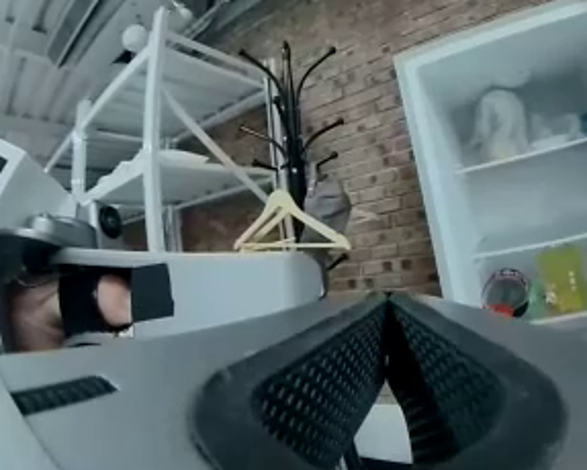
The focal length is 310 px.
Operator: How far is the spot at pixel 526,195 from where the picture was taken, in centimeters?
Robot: 75.4
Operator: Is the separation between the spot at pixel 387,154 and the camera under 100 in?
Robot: yes
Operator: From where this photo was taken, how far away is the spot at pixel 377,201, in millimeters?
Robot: 1210
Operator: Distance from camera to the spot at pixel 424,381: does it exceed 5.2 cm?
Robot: yes
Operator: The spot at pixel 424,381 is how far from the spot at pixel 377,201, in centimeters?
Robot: 116.8
